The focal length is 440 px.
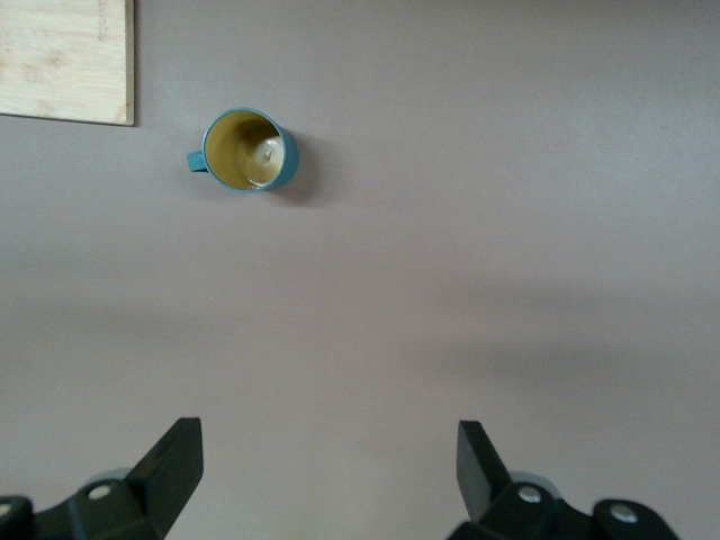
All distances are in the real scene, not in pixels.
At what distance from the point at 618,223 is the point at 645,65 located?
0.573 ft

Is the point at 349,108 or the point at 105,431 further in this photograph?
the point at 105,431

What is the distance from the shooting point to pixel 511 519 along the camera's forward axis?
0.096 m

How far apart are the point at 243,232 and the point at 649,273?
0.496m

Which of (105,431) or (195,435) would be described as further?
(105,431)

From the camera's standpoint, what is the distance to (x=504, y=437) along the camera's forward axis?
0.571 metres

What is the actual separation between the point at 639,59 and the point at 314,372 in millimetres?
527

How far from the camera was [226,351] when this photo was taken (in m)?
0.564

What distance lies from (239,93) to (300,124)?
7.9 centimetres

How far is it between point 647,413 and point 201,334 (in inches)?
22.99

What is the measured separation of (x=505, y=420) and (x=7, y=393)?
26.44 inches

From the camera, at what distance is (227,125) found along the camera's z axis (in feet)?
1.483

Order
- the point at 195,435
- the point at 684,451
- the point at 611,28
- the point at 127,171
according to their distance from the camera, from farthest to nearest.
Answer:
the point at 684,451 → the point at 127,171 → the point at 611,28 → the point at 195,435

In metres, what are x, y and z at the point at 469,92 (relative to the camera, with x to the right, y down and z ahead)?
(0.121, -0.203, 0.491)

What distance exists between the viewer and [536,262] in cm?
52.5

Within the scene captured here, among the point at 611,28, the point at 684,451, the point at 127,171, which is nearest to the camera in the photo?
the point at 611,28

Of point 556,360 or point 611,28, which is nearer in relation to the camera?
point 611,28

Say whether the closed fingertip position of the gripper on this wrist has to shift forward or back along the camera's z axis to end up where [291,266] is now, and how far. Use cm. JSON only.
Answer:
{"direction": "forward", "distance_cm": 37.4}

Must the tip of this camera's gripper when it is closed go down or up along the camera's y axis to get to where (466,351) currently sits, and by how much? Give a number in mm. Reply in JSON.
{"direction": "down", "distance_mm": 41}

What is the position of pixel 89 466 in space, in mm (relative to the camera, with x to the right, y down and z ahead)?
(-384, 273, 605)

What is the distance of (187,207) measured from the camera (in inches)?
20.83

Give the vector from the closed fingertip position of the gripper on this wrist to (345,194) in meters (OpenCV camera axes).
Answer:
(-0.009, -0.152, 0.354)

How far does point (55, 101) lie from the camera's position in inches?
19.72

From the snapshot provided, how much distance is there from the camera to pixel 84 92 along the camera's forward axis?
1.631 ft

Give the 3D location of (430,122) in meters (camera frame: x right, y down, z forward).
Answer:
(0.077, -0.172, 0.499)

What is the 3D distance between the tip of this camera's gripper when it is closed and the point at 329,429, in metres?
0.443

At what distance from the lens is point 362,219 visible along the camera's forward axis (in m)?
0.523
